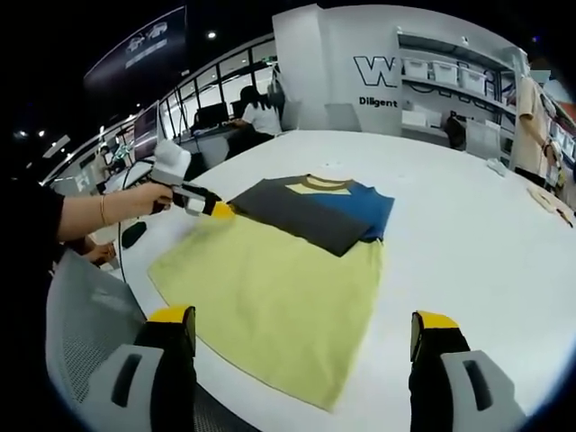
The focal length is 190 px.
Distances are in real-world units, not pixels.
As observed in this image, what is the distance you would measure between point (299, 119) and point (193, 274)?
80.98 inches

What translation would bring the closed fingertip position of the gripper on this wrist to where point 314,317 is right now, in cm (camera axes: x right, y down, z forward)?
(0.8, 5.2, 7.4)

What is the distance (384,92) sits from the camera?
185.3 centimetres

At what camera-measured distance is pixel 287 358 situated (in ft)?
0.539

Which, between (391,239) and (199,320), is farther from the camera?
(391,239)

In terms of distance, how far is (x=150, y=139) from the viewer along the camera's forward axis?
1.697ft

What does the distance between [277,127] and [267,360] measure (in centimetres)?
221.0

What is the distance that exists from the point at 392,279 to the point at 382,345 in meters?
0.093

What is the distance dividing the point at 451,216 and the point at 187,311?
450mm

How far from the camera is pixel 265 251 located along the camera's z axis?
29.7 cm

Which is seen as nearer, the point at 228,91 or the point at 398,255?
the point at 398,255

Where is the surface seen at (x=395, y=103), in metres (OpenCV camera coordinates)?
(1.283, -1.601, 1.883)

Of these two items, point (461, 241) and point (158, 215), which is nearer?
point (461, 241)

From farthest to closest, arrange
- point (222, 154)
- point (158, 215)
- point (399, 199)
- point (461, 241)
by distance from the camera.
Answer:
point (222, 154)
point (158, 215)
point (399, 199)
point (461, 241)

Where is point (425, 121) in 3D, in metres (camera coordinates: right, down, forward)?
(1.327, -1.080, 1.434)

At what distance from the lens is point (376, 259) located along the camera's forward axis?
0.836 ft

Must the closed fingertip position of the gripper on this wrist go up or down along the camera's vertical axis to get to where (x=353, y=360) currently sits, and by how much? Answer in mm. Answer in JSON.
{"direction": "down", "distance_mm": 84}

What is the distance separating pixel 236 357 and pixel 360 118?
277.5 cm

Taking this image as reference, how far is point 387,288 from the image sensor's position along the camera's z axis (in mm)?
216

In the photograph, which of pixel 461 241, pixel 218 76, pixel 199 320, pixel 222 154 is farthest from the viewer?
pixel 218 76

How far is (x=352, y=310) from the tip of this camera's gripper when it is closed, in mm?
100

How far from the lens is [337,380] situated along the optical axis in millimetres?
138

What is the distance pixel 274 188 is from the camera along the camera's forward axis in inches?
18.15

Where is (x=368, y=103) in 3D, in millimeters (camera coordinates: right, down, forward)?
(949, -1639, 2054)

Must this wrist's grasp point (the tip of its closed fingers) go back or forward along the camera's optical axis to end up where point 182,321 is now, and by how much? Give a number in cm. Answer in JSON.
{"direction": "back", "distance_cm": 5.2}

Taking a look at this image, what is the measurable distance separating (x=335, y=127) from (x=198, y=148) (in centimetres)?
174.5

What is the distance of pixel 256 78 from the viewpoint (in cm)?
280.0
